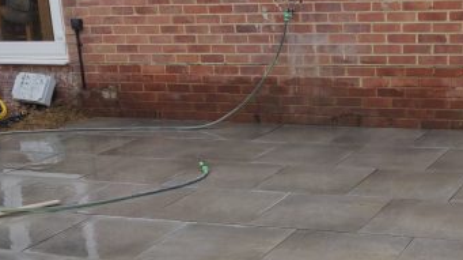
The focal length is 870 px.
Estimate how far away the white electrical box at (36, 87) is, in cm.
745.7
